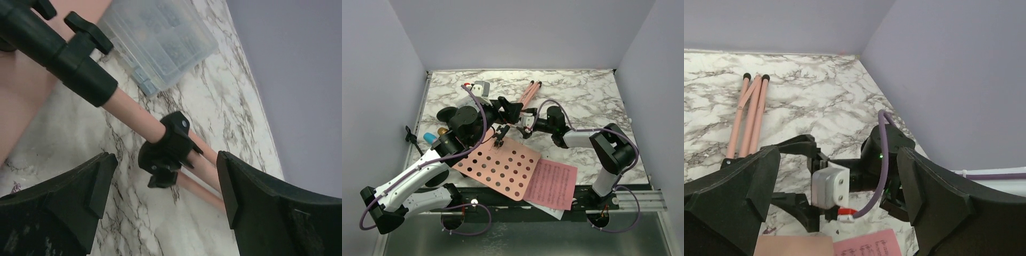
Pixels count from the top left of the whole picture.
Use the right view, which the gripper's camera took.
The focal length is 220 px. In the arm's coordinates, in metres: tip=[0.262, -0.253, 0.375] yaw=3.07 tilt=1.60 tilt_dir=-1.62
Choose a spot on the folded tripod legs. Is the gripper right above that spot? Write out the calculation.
Folded tripod legs: pixel (751, 113)
Where the gripper would land: (749, 254)
Offset right in the image ≈ -0.080 m
Offset up in the image ≈ 0.266 m
Image right, in the arm's axes = (cos(yaw), sin(yaw)) = (cos(3.07), sin(3.07)) = (-0.997, 0.072)
Image up, in the arm's axes = (-sin(yaw), cos(yaw)) = (-0.072, -0.997)
Move = offset right × image right + offset up × image up = -0.080 × (-0.997, 0.072) + 0.266 × (-0.072, -0.997) = (0.061, -0.271) m
Target = tip + move = (0.262, -0.253) + (0.061, -0.271) = (0.323, -0.524) m
Distance to move = √(0.061² + (-0.271)²) = 0.278 m
Lined up (within 0.02 m)? 0.278 ≥ 0.02, so no
